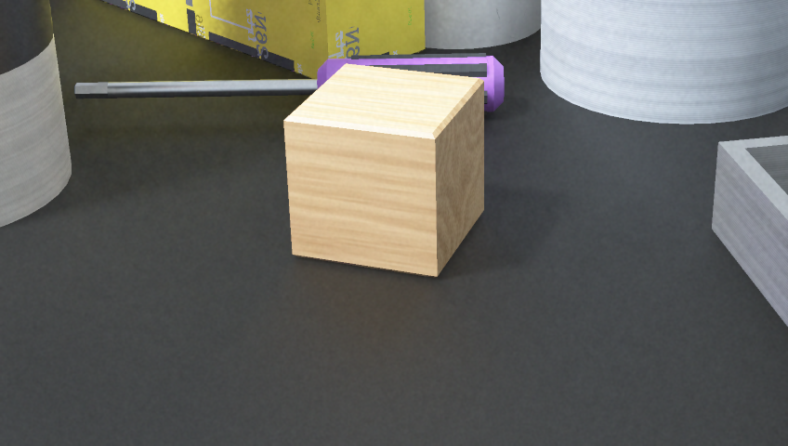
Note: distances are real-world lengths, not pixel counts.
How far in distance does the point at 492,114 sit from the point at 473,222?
7.5cm

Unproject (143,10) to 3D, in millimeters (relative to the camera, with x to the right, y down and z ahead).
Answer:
(-89, -75, 532)

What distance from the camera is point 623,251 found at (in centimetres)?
36.6

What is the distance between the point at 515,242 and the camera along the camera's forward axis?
0.372 meters

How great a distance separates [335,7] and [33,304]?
15.4cm

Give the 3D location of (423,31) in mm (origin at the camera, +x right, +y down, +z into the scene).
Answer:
(10, -63, 491)

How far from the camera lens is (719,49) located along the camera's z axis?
1.395ft

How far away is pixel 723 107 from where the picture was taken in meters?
0.434

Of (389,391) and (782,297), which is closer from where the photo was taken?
(389,391)

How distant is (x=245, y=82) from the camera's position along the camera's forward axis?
1.457 ft

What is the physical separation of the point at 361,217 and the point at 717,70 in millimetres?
131

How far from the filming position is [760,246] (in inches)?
13.55

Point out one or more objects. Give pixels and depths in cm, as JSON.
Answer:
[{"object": "block", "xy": [386, 168], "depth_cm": 34.7}]

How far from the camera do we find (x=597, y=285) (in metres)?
0.352

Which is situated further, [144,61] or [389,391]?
[144,61]

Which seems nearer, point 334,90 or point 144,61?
point 334,90

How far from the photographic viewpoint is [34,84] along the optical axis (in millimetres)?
386

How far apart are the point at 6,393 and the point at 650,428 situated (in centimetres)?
13.5
